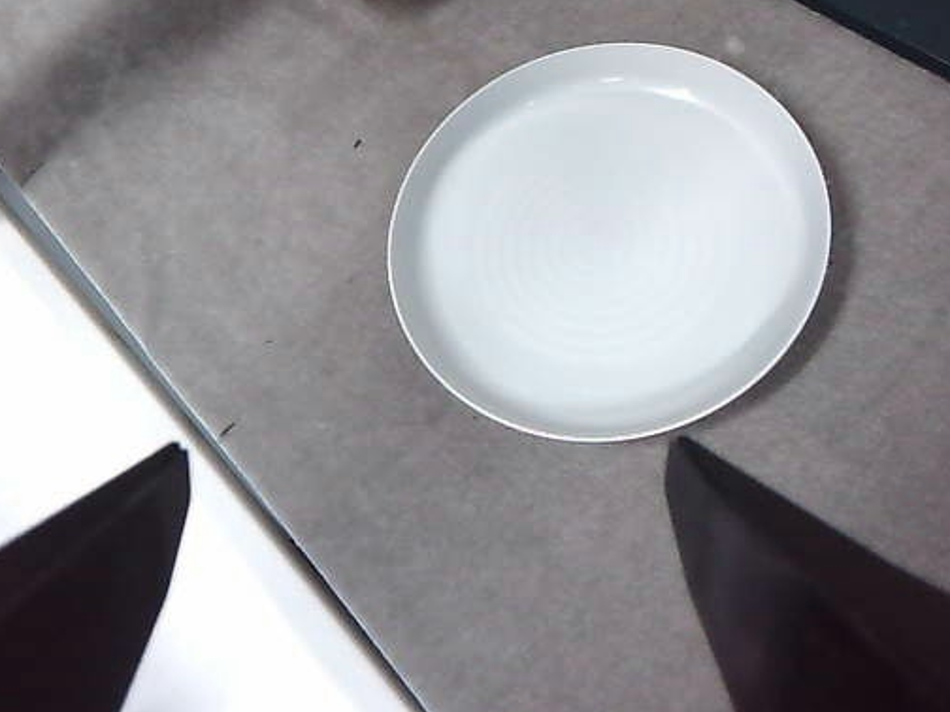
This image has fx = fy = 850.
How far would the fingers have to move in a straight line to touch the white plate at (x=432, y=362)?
24.1 centimeters.
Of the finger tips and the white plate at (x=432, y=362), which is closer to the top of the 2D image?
The white plate at (x=432, y=362).
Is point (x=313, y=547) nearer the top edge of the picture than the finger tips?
No.
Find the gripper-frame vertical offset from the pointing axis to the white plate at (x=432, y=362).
Down: 10.0 centimeters.
